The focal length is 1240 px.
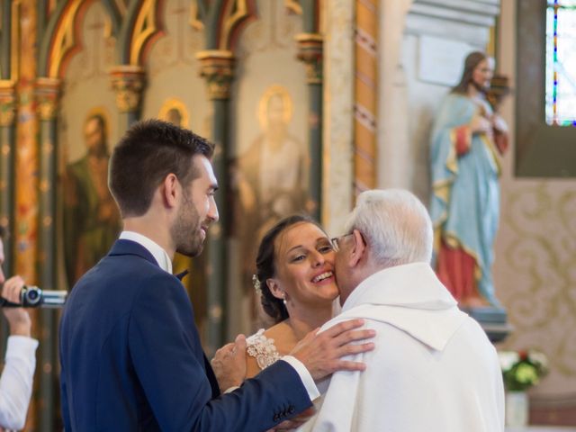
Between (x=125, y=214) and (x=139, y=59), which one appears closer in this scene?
(x=125, y=214)

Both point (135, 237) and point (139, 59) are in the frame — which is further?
point (139, 59)

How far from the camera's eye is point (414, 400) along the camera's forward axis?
3.00 meters

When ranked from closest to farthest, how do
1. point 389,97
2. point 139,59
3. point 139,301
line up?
point 139,301 < point 389,97 < point 139,59

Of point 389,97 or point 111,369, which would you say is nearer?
point 111,369

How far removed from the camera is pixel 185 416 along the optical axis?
2830 millimetres

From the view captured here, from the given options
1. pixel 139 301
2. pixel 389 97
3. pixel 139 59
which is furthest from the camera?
pixel 139 59

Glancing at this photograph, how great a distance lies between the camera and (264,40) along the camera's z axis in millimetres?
9500

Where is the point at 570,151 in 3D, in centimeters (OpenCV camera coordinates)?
(231, -53, 1012)

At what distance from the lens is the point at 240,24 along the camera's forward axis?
9570 mm

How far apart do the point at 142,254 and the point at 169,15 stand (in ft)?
23.9

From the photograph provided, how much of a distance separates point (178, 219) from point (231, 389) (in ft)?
2.04

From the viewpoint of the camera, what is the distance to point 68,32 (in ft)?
34.3

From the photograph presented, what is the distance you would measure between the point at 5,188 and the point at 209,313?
220 cm

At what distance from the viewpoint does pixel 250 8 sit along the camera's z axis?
9.52 metres

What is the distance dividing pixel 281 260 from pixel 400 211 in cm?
83

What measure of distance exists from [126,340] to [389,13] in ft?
18.9

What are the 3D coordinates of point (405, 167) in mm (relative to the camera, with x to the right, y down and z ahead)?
(790, -324, 8305)

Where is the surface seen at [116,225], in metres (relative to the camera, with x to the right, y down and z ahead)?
(-1.42, 0.08, 10.25)

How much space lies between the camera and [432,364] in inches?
119

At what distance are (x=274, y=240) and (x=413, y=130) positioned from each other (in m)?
4.59

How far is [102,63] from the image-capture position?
10.4 metres

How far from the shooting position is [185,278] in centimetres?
982
